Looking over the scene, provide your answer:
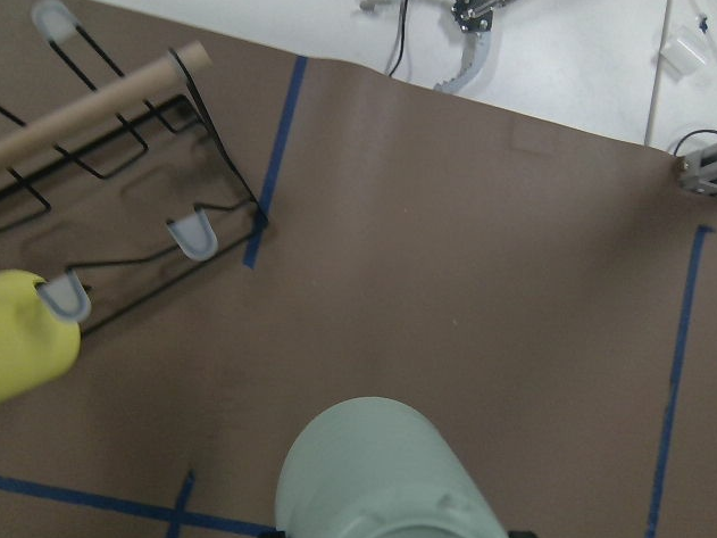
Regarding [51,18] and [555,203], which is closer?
[51,18]

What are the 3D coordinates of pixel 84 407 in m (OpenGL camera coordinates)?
(-0.214, -0.109, -0.413)

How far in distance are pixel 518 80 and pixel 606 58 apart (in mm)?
107

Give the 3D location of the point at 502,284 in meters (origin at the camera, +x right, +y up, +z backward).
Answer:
(0.127, -0.014, -0.466)

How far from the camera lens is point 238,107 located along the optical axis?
452 mm

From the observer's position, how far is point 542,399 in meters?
0.460

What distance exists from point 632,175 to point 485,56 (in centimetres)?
21.1

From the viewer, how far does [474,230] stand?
1.534ft

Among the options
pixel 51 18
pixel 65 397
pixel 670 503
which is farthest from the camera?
pixel 670 503

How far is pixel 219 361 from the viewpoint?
42.9 centimetres

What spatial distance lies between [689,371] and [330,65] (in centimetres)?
42.6

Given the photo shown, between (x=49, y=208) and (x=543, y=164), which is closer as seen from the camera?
(x=49, y=208)

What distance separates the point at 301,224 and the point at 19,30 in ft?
0.926

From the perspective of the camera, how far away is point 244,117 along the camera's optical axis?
1.483 feet

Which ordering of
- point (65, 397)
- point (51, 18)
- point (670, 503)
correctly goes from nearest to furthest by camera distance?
point (51, 18)
point (65, 397)
point (670, 503)

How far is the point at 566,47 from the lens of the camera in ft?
1.960

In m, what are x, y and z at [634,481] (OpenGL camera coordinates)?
(0.243, -0.188, -0.463)

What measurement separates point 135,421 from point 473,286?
29.9cm

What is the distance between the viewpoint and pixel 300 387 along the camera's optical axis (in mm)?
435

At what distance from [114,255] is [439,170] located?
11.10 inches

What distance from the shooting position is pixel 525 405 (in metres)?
0.458

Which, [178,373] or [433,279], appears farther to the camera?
[433,279]

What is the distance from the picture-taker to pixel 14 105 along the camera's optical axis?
16.90 inches
